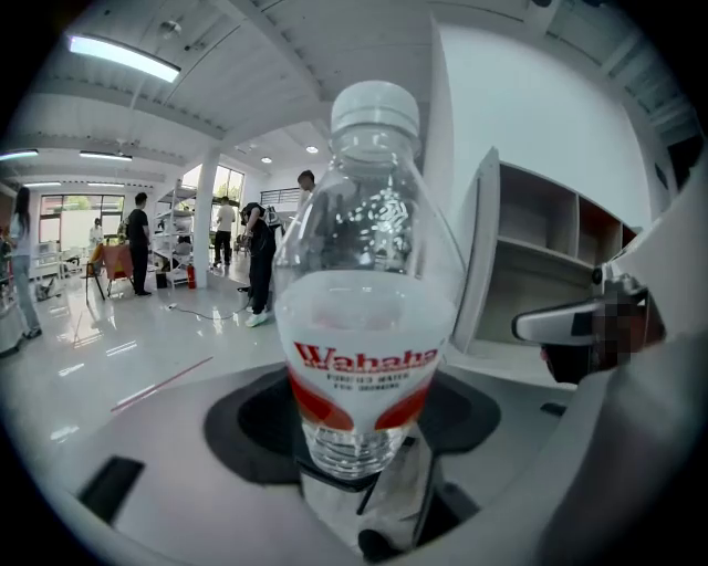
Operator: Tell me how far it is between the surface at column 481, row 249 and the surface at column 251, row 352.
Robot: 1.70 metres.
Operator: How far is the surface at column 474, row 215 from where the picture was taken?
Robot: 0.45 metres.
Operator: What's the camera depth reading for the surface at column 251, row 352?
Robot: 1.28 metres.
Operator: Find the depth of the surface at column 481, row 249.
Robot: 0.40 metres.
